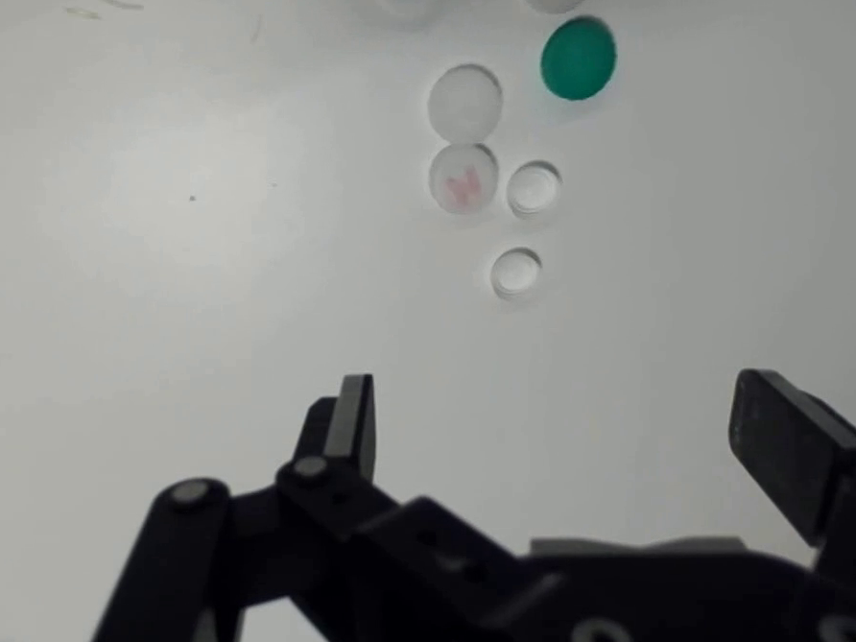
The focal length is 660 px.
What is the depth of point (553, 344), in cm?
45.0
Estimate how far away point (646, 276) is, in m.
0.435
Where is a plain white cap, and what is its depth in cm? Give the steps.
Location: (465, 103)
Edges: (465, 64), (465, 144)
Span in pixels = 144 - 64 = 80 px
Real span ≈ 4.2 cm
Depth = focal length · real span / span in pixels = 660 · 4.2 / 80 = 34.6 cm
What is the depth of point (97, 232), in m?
0.362
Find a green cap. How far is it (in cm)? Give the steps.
Location: (578, 59)
Edges: (541, 58), (616, 58)
Span in pixels = 616 - 541 = 75 px
Real span ≈ 4.1 cm
Depth = focal length · real span / span in pixels = 660 · 4.1 / 75 = 36.1 cm
